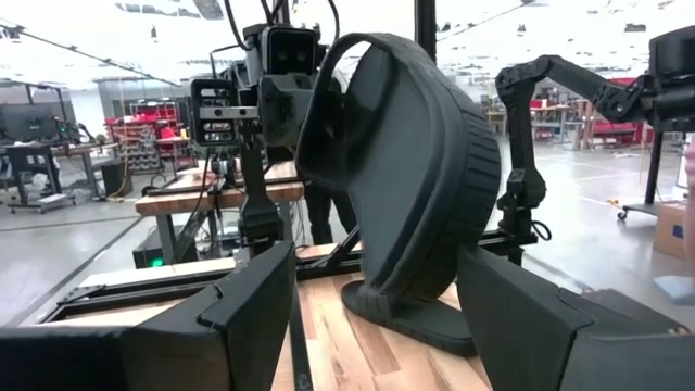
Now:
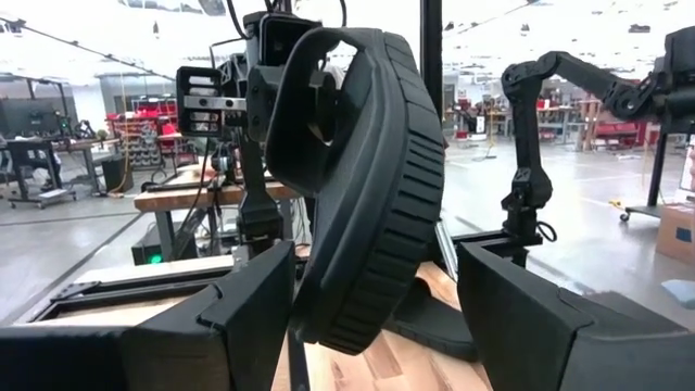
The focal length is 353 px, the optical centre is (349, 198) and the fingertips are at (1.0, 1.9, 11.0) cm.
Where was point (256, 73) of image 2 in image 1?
[268, 81]
